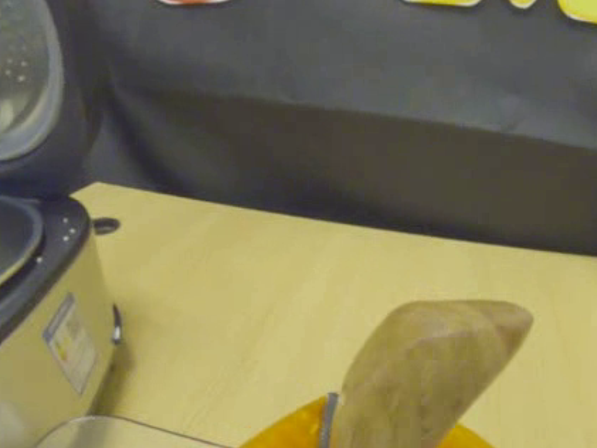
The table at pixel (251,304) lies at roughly 49.3 centimetres from the camera.
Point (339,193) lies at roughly 71.4 centimetres from the camera.
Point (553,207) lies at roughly 57.8 centimetres from the camera.
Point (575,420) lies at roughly 30.8 centimetres from the camera.
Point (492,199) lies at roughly 61.4 centimetres from the camera.
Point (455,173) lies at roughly 62.0 centimetres from the camera.
